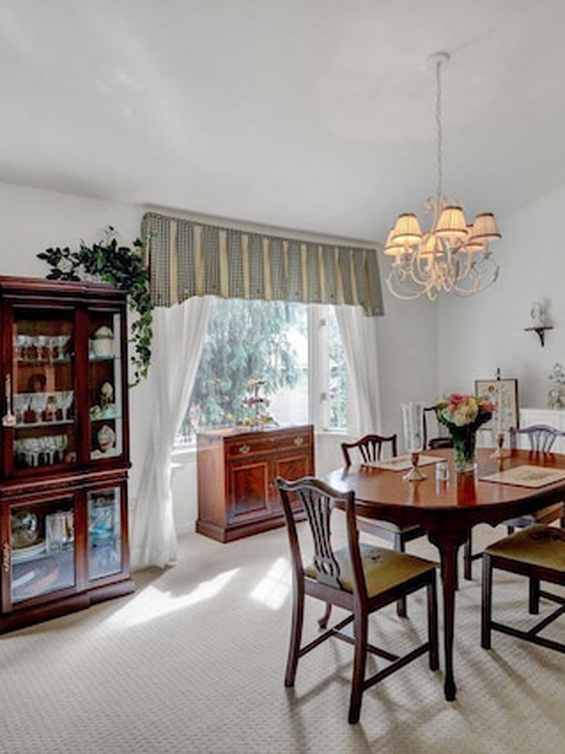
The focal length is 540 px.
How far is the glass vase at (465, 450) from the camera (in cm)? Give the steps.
Edges: (463, 432), (463, 473)
True size ~ 22.1 cm
Size in the image = 473 - 432 = 41 px
Distance from the camera = focal length * true size / size in the image = 540 * 22.1 / 41 = 291.1 cm
